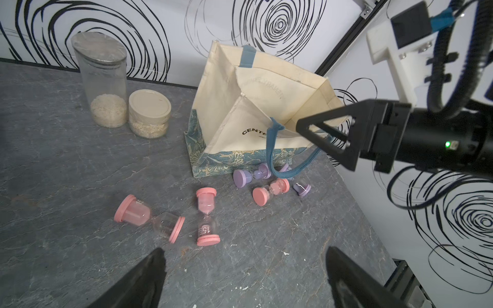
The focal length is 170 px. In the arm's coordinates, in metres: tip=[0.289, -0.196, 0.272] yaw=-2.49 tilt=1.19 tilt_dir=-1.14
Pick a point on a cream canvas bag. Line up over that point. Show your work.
Cream canvas bag: at (266, 88)
Spot straight below the gripper: (169, 284)
Gap right in the picture ≈ 0.121 m
Gap up in the picture ≈ 0.386 m
Picture right, in the arm's axes = (cos(yaw), sin(yaw)) = (cos(-2.49), sin(-2.49)) = (-0.795, -0.606)
Picture up, in the arm's axes = (-sin(yaw), cos(yaw)) = (0.606, -0.795)
Move = gap right · picture right + gap up · picture up = 0.121 · (-0.795, -0.606) + 0.386 · (0.606, -0.795) = (0.138, -0.380) m
Goal = tip + move = (0.289, -0.196) + (0.138, -0.380) = (0.427, -0.576) m
Distance to move = √(0.138² + (-0.380)²) = 0.404 m
Lined up before the move (within 0.02 m)? 0.404 ≥ 0.02, so no
